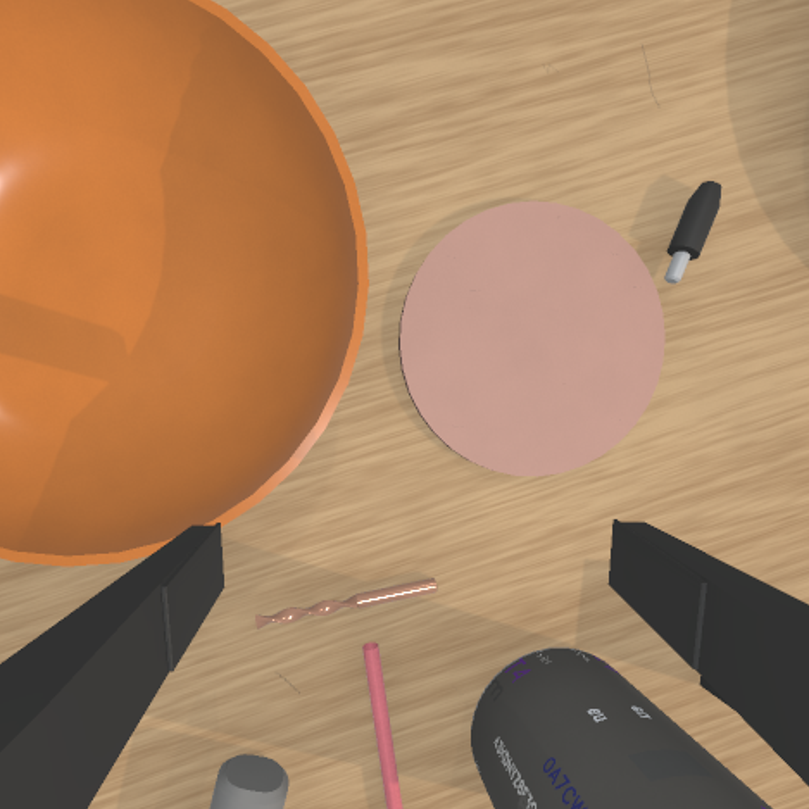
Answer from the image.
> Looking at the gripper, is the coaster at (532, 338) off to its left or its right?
My answer: right.
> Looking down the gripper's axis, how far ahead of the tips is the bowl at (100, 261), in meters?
Approx. 0.075 meters.
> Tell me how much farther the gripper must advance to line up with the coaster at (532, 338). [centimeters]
Approximately 8.6 centimeters.
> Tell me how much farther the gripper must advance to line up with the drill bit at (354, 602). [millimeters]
The drill bit at (354, 602): 69 millimeters.
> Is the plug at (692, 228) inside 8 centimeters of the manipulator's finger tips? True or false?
false
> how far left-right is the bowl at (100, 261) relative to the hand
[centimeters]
10.2 centimeters to the left or so.
